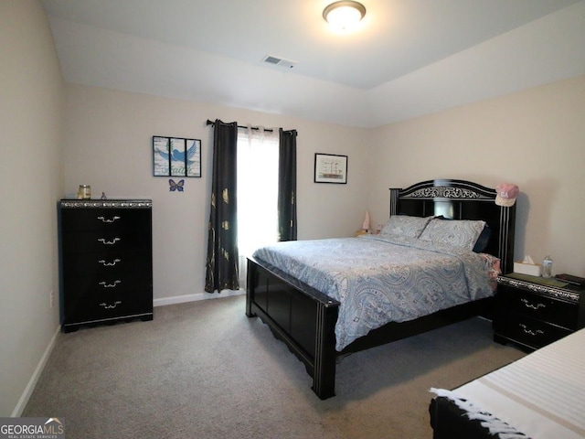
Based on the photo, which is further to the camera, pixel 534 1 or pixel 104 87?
pixel 104 87

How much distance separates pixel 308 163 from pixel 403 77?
1.65m

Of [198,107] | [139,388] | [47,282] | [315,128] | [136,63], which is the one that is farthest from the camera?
[315,128]

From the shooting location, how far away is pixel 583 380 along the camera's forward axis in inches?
39.1

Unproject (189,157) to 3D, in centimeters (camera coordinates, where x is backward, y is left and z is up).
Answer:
(-352, 126, 76)

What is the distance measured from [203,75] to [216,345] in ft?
9.23

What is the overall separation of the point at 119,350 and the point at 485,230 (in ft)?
12.2

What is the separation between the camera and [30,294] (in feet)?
6.33

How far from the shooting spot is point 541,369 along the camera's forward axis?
107 cm

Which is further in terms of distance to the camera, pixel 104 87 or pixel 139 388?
pixel 104 87

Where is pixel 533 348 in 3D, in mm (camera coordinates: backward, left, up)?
(-2479, -2080, -1117)

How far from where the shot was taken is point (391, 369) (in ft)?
7.47

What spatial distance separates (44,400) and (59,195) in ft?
5.89

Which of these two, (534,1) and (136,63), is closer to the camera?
(534,1)

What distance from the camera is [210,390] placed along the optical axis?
1976 mm

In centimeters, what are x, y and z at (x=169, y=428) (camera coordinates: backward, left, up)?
(-164, 70, -120)

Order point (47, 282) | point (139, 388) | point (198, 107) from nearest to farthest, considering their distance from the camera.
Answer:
point (139, 388), point (47, 282), point (198, 107)

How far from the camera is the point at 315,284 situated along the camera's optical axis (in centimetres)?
217

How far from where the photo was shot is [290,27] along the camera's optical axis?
248 centimetres

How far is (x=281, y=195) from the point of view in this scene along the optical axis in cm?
404

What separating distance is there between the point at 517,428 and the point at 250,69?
350cm

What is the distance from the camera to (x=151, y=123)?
10.9ft

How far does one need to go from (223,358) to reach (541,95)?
3.83 metres
